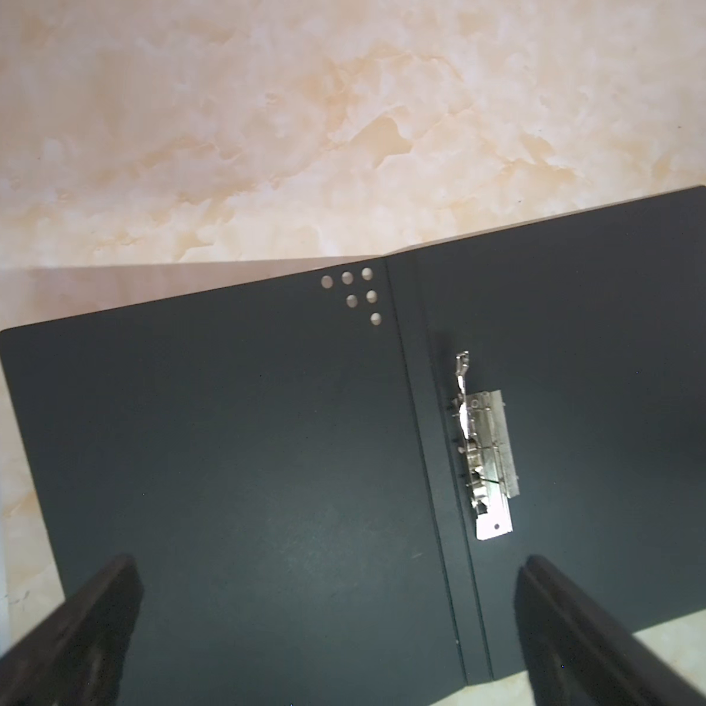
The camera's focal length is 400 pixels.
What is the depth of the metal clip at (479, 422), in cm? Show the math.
Actual size ≈ 13.0 cm
Endpoints: (467, 351), (500, 534)
Size in the image = √((500 - 467)² + (534 - 351)²) = 186 px
Distance from the camera = focal length · actual size / size in the image = 400 · 13.0 / 186 = 28.0 cm
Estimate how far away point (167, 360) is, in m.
0.242
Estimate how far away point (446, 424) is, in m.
0.286
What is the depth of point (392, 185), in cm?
27.6
